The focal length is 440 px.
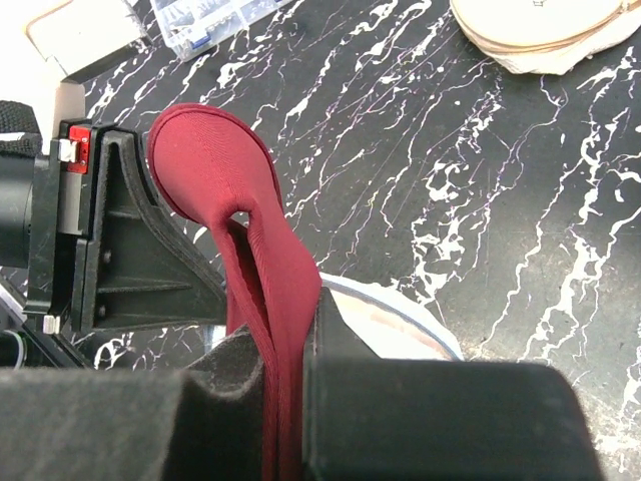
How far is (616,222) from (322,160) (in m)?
0.265

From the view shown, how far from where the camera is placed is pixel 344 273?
0.388 meters

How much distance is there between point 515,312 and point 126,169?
28.9cm

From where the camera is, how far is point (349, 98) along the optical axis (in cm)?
46.9

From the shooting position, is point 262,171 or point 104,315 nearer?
point 262,171

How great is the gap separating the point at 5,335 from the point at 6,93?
367mm

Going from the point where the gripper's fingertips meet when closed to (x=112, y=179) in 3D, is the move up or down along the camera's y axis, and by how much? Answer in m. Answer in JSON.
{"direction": "up", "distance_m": 0.048}

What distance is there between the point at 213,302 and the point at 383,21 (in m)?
0.406

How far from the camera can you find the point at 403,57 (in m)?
0.470

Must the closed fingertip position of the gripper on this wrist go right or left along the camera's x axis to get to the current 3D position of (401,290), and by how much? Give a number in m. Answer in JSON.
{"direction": "right", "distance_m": 0.075}

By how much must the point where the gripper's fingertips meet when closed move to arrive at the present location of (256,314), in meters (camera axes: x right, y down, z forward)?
(-0.005, -0.005, -0.065)

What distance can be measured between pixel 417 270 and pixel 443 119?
0.515ft

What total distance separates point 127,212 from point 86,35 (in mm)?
81

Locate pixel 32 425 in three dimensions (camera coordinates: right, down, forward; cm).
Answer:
(-2.0, 1.3, 3.1)

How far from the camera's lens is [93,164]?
7.62 inches

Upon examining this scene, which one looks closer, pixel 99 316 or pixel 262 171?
pixel 262 171

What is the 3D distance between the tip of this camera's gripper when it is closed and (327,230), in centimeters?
26.5

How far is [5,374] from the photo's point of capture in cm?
3.3

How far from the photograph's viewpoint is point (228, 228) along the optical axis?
88mm

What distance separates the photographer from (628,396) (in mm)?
291

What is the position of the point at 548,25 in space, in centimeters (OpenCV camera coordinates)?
(21.2, -20.0, 40.1)

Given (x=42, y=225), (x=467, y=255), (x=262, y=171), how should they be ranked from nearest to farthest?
1. (x=262, y=171)
2. (x=42, y=225)
3. (x=467, y=255)

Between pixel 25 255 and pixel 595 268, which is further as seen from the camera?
pixel 595 268

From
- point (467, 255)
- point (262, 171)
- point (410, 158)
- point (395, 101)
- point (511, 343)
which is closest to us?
point (262, 171)

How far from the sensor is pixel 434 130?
0.421 metres

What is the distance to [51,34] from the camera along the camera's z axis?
7.47 inches

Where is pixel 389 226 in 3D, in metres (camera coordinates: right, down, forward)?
(0.062, -0.012, 0.395)
